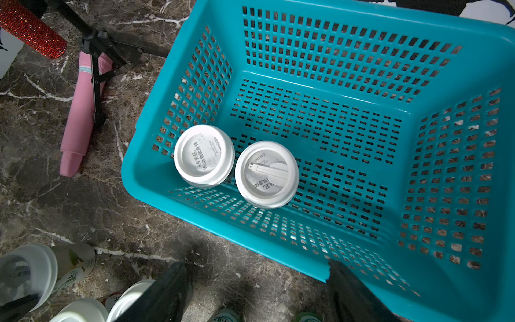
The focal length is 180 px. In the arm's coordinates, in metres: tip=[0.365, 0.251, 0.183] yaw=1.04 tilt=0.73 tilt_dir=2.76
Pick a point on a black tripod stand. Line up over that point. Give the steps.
Black tripod stand: at (99, 43)
Where the gripper would land: (266, 248)
Error right in the image ≈ -0.256 m
Error up in the image ≈ 0.264 m
Image right, in the arm's axes = (cos(yaw), sin(yaw)) = (cos(1.04), sin(1.04)) = (0.506, 0.862)
Image up, in the arm's axes = (-sin(yaw), cos(yaw)) = (-0.862, 0.506)
Move = error right × image right + error up × image up = -0.256 × (0.506, 0.862) + 0.264 × (-0.862, 0.506) = (-0.357, -0.087) m
Target = tip + move = (0.365, 0.251) + (-0.357, -0.087) = (0.008, 0.164) m
Length of the move = √((-0.357)² + (-0.087)²) = 0.367 m
Lined up before moving (within 0.02 m)? 0.367 ≥ 0.02, so no
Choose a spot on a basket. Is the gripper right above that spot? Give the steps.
Basket: at (371, 85)
Where the gripper would land: (266, 248)
Error right in the image ≈ 0.144 m
Error up in the image ≈ 0.193 m
Image right, in the arm's axes = (cos(yaw), sin(yaw)) = (cos(1.04), sin(1.04)) = (0.506, 0.862)
Image up, in the arm's axes = (-sin(yaw), cos(yaw)) = (-0.862, 0.506)
Move = error right × image right + error up × image up = 0.144 × (0.506, 0.862) + 0.193 × (-0.862, 0.506) = (-0.094, 0.222) m
Target = tip + move = (0.365, 0.251) + (-0.094, 0.222) = (0.271, 0.473) m
Length of the move = √((-0.094)² + 0.222²) = 0.241 m
Lined up (within 0.02 m)? 0.241 ≥ 0.02, so no
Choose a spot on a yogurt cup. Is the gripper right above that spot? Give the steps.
Yogurt cup: at (204, 146)
Where the gripper would land: (266, 248)
Error right in the image ≈ -0.077 m
Error up in the image ≈ 0.102 m
Image right, in the arm's axes = (cos(yaw), sin(yaw)) = (cos(1.04), sin(1.04)) = (0.506, 0.862)
Image up, in the arm's axes = (-sin(yaw), cos(yaw)) = (-0.862, 0.506)
Move = error right × image right + error up × image up = -0.077 × (0.506, 0.862) + 0.102 × (-0.862, 0.506) = (-0.127, -0.015) m
Target = tip + move = (0.365, 0.251) + (-0.127, -0.015) = (0.238, 0.236) m
Length of the move = √((-0.127)² + (-0.015)²) = 0.128 m
Lined up (within 0.02 m)? 0.128 ≥ 0.02, so no
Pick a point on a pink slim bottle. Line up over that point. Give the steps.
Pink slim bottle: at (79, 123)
Where the gripper would land: (266, 248)
Error right in the image ≈ -0.319 m
Error up in the image ≈ 0.165 m
Image right, in the arm's axes = (cos(yaw), sin(yaw)) = (cos(1.04), sin(1.04)) = (0.506, 0.862)
Image up, in the arm's axes = (-sin(yaw), cos(yaw)) = (-0.862, 0.506)
Move = error right × image right + error up × image up = -0.319 × (0.506, 0.862) + 0.165 × (-0.862, 0.506) = (-0.304, -0.191) m
Target = tip + move = (0.365, 0.251) + (-0.304, -0.191) = (0.061, 0.060) m
Length of the move = √((-0.304)² + (-0.191)²) = 0.359 m
Lined up before moving (within 0.02 m)? 0.359 ≥ 0.02, so no
